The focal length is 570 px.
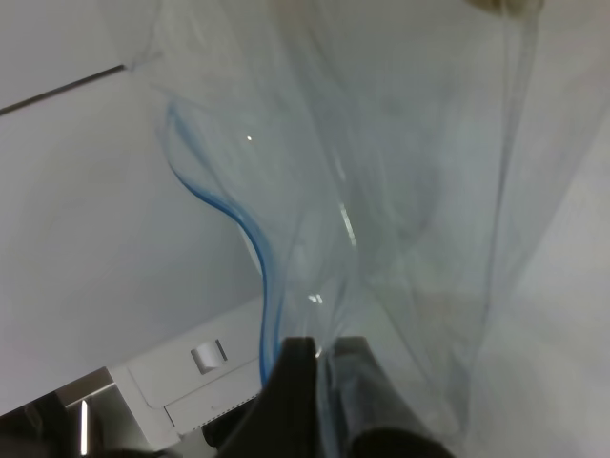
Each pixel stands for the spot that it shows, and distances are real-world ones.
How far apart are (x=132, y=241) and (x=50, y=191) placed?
8.7 cm

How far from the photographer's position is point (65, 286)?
56.4 centimetres

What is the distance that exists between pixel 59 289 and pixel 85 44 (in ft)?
0.780

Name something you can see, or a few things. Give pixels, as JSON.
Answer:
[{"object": "bag", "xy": [400, 172]}]

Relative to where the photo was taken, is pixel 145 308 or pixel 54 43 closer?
pixel 54 43

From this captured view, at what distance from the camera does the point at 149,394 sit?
74.7cm

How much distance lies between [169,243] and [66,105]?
0.531 ft

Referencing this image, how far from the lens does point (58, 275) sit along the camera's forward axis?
55.5 cm

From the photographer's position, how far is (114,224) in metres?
0.545

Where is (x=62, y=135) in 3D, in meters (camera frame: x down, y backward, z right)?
(-0.082, -0.492, -0.204)

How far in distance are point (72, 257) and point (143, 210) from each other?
0.265 ft

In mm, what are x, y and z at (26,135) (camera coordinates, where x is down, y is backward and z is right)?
(-81, -484, -231)

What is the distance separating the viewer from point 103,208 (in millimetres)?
533

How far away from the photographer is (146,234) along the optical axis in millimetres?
560

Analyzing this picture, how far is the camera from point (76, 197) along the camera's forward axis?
522 mm

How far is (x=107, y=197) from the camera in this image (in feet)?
1.737
